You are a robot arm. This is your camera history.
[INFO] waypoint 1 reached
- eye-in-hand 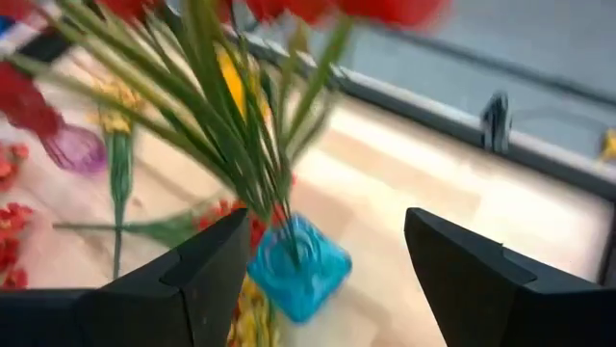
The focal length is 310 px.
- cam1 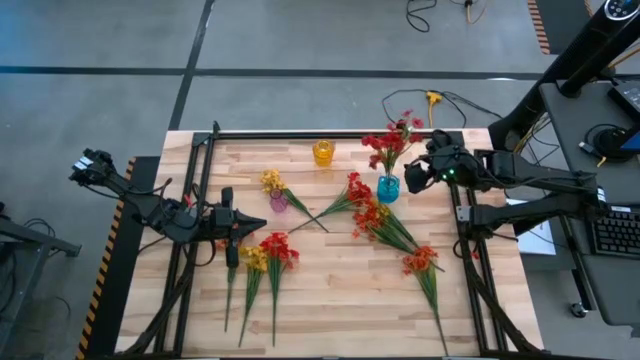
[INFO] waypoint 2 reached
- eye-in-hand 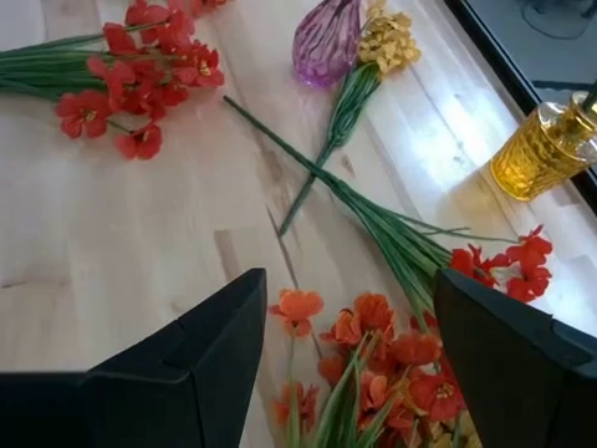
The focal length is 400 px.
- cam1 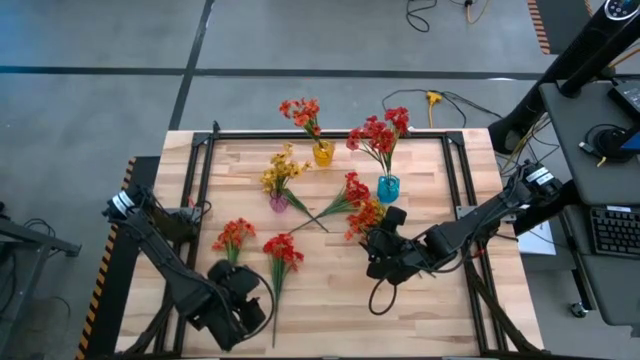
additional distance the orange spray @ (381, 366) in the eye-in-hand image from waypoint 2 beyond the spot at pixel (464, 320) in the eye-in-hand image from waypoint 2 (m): 0.145
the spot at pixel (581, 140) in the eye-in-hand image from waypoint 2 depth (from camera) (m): 0.336
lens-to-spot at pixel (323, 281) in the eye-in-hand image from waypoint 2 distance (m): 0.290
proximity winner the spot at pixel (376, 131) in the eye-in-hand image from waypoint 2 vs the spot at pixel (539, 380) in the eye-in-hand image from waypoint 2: spot at pixel (539, 380) in the eye-in-hand image from waypoint 2
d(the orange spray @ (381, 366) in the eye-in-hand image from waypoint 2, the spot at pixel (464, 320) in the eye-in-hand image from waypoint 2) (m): 0.158
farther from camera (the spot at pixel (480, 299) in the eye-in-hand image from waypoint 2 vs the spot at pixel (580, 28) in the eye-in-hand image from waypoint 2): spot at pixel (580, 28) in the eye-in-hand image from waypoint 2
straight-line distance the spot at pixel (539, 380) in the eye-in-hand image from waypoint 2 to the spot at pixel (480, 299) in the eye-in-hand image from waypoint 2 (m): 0.022
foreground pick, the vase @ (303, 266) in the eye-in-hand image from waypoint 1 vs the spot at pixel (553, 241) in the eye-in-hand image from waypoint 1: vase @ (303, 266) in the eye-in-hand image from waypoint 1
